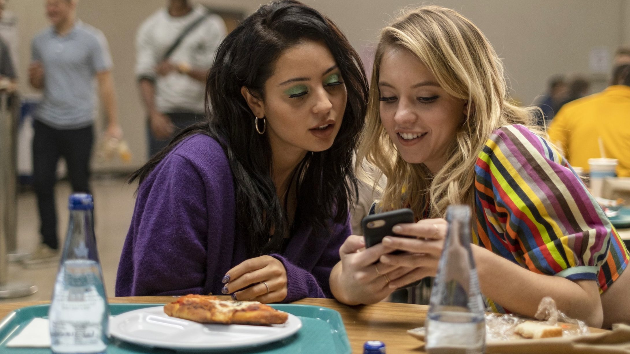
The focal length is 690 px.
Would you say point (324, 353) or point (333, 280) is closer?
point (324, 353)

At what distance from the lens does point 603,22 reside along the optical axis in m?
9.93

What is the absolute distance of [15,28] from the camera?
9.23m

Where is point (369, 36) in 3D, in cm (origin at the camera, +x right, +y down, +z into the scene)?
(67, -174, 854)

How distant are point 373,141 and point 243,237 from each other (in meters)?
0.48

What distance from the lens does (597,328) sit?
4.38ft

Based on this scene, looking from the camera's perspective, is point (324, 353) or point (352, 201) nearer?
point (324, 353)

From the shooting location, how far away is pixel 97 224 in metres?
7.03

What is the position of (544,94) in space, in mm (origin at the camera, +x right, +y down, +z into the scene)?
(3386, -1219, 10174)

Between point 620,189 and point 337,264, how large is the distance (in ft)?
4.90

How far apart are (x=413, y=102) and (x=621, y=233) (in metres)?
0.94

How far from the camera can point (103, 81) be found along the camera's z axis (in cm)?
562

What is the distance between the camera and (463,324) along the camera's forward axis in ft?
3.04

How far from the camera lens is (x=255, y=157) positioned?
6.23 feet

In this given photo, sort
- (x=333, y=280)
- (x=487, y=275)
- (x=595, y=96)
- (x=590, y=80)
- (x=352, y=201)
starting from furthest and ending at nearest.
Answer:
(x=590, y=80), (x=595, y=96), (x=352, y=201), (x=333, y=280), (x=487, y=275)

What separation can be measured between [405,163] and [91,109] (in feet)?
13.5

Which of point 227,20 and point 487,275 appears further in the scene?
point 227,20

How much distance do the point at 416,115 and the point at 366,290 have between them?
529 mm

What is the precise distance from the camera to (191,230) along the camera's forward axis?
165cm

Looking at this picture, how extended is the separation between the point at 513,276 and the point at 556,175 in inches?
9.5

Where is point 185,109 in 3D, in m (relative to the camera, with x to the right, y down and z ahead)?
(-0.92, -0.49, 4.93)

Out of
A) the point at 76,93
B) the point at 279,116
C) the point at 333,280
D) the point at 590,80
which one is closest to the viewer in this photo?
the point at 333,280

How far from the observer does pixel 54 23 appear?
5393mm
